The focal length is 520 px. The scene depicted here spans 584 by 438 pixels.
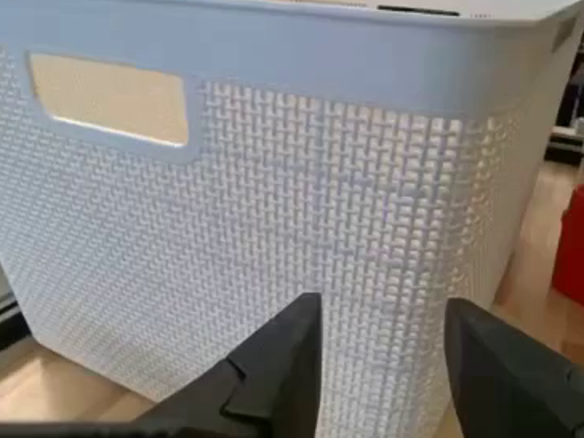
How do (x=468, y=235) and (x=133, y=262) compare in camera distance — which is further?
(x=133, y=262)

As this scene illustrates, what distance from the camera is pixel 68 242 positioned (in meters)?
0.268

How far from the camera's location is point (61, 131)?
227 millimetres

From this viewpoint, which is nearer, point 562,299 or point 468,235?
point 468,235

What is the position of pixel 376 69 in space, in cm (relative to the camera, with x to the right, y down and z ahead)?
(2.4, -4.1, 14.2)

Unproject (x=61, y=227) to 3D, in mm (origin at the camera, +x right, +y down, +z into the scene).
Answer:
(-112, 5, 264)

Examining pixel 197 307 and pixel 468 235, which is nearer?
pixel 468 235

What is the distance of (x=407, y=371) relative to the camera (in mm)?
191

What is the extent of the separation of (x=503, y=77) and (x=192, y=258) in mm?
139

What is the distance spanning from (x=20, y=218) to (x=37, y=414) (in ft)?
0.371

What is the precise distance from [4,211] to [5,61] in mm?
96

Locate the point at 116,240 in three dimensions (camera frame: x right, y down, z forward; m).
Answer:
(-0.079, 0.010, 0.243)

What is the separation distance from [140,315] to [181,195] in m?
0.086

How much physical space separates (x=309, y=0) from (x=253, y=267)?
394 mm

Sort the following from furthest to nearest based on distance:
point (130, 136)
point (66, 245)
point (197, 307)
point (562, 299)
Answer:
point (562, 299) → point (66, 245) → point (197, 307) → point (130, 136)

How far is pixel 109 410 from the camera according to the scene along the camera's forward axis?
303 millimetres

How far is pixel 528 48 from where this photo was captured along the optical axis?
14.2cm

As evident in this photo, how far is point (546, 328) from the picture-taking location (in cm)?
34.9

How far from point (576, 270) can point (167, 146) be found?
32.4 cm

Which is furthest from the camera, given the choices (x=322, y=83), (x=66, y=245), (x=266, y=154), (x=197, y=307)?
(x=66, y=245)

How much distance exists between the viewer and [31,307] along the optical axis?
0.331 meters

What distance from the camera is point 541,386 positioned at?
0.065 m

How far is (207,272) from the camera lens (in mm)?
218
